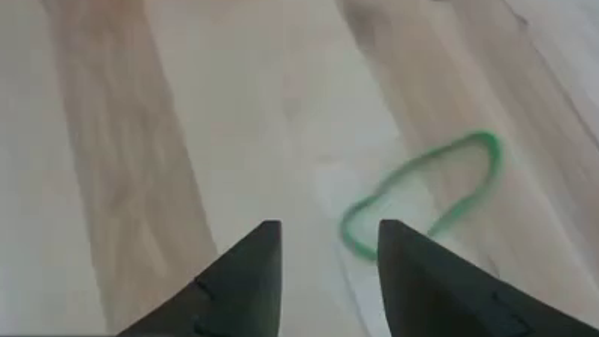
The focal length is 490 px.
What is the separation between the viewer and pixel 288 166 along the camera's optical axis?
203 millimetres

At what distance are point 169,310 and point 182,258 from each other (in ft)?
0.417

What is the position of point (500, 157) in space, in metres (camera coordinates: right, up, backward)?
(0.083, 0.005, -0.205)

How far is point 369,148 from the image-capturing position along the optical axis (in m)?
0.206

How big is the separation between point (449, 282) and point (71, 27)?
0.714 feet

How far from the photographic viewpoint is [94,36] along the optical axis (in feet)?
0.739

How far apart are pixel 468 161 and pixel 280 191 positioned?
0.079 metres

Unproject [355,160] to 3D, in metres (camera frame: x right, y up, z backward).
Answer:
(0.023, 0.004, -0.204)

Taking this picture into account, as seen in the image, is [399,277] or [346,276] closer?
[399,277]

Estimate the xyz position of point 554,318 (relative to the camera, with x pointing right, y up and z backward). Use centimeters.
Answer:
(3.3, -2.0, -6.5)

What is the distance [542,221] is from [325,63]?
111 millimetres

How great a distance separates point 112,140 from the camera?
0.675 ft

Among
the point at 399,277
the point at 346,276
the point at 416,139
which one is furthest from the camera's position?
the point at 416,139

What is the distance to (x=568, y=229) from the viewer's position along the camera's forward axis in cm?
19.4

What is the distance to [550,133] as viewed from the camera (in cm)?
20.9

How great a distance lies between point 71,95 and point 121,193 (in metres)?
0.054

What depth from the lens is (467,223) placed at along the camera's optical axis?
19.4 centimetres

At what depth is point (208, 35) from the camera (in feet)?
0.742

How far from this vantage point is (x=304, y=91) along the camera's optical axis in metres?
0.216

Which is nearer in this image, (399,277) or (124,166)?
(399,277)

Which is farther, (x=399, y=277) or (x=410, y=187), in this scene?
(x=410, y=187)

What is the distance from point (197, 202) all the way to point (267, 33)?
3.40 inches

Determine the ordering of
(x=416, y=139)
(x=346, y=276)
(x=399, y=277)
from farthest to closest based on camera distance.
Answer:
(x=416, y=139), (x=346, y=276), (x=399, y=277)
